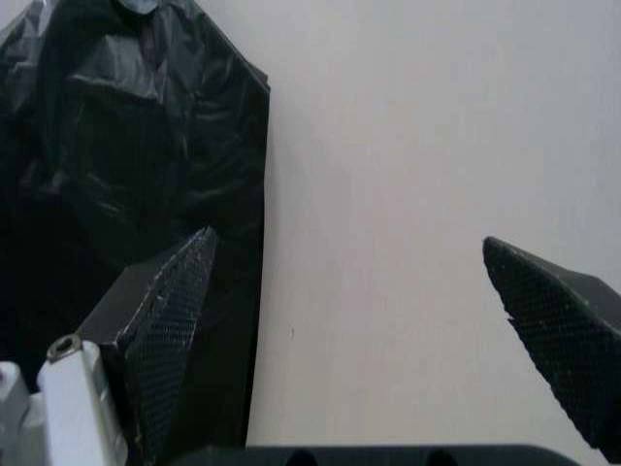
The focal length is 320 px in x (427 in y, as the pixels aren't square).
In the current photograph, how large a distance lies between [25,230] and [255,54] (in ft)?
1.03

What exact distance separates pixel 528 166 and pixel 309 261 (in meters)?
0.30

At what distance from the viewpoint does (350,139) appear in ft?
1.38

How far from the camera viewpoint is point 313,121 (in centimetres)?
42.3

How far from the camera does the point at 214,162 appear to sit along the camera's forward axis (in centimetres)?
37.0

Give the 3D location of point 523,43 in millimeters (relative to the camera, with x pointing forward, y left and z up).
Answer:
(413, -285, 190)

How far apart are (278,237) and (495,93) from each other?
12.62 inches

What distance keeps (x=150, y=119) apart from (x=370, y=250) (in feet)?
0.96

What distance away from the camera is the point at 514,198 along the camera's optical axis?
0.41 metres

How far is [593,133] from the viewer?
40.8 centimetres

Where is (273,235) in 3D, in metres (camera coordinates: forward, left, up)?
(0.423, 0.047, -0.001)

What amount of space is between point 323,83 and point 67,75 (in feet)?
0.99

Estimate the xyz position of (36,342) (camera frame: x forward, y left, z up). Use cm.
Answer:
(35.1, 30.8, -9.1)

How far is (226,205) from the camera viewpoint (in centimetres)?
37.4

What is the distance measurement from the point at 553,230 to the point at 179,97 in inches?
19.22

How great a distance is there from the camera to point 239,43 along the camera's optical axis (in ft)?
1.40

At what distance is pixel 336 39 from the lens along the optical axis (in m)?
0.42

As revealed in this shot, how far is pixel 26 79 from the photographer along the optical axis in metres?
0.34
